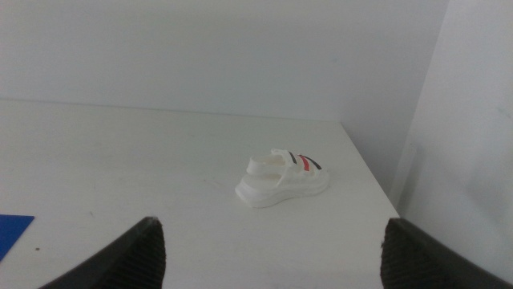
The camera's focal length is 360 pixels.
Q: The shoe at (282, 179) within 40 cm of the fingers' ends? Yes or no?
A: yes
